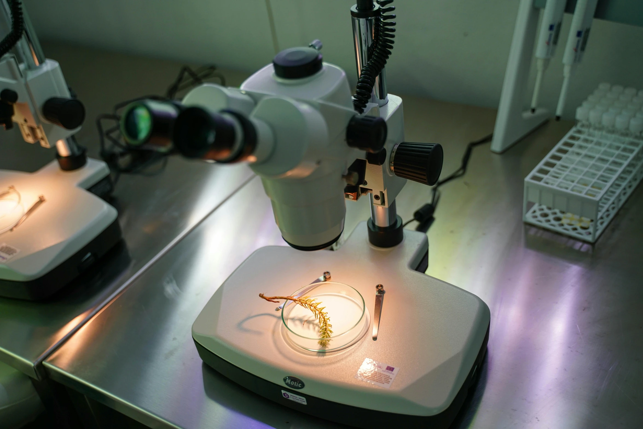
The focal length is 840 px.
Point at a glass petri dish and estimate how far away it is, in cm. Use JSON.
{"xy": [337, 315], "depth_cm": 84.7}
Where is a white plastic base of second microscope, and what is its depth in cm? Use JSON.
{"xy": [403, 341], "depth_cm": 81.9}
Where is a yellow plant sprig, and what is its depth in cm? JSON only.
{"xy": [315, 312], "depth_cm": 84.3}
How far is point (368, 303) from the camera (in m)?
0.864
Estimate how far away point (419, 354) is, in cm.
80.4
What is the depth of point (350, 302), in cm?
86.2
